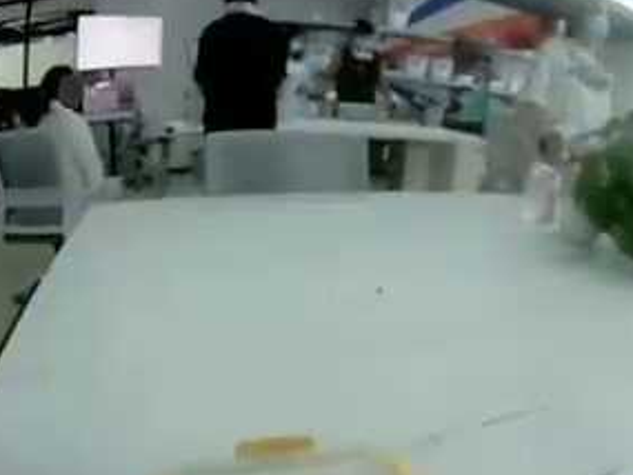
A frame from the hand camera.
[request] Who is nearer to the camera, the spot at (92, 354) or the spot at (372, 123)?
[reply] Pretty sure it's the spot at (92, 354).
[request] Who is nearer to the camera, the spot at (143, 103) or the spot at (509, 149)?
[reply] Pretty sure it's the spot at (509, 149).
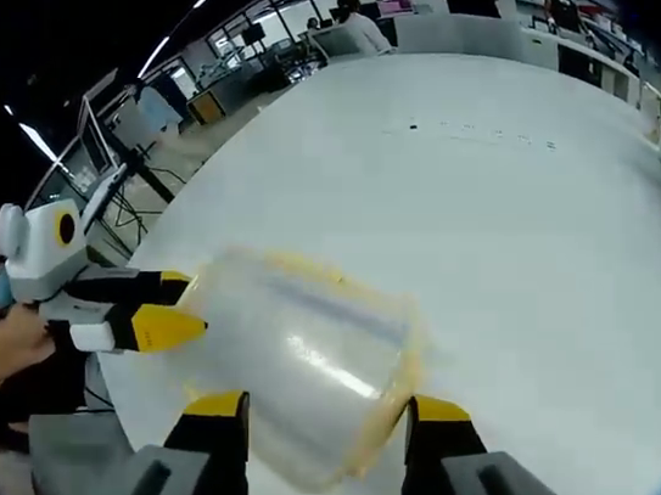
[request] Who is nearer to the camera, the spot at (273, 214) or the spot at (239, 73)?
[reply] Pretty sure it's the spot at (273, 214).
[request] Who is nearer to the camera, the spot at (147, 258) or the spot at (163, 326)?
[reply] Pretty sure it's the spot at (163, 326).
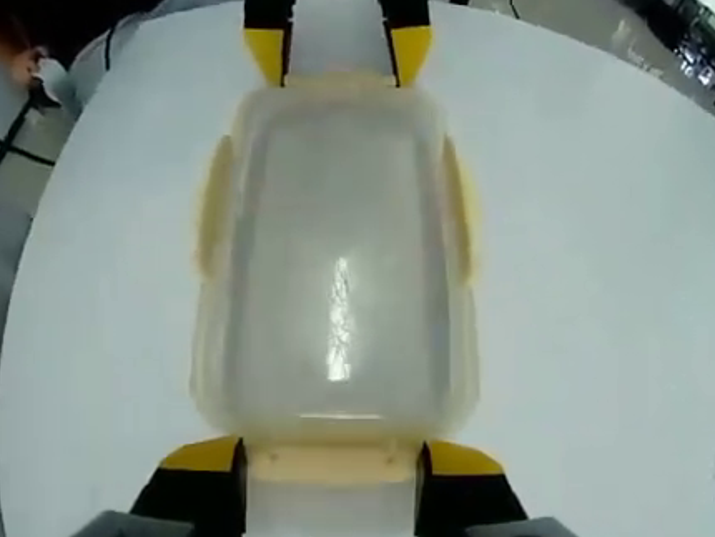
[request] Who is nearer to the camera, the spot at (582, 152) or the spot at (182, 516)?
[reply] Pretty sure it's the spot at (182, 516).
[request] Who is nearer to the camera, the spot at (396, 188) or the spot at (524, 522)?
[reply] Pretty sure it's the spot at (524, 522).
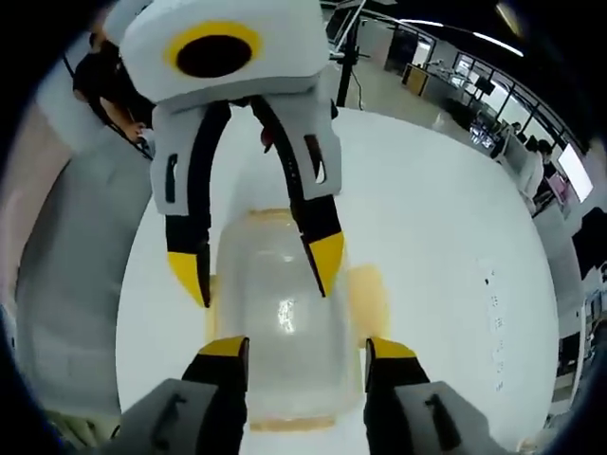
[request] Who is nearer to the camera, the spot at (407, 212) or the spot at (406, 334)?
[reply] Pretty sure it's the spot at (406, 334).
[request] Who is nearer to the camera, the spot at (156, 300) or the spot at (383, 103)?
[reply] Pretty sure it's the spot at (156, 300).
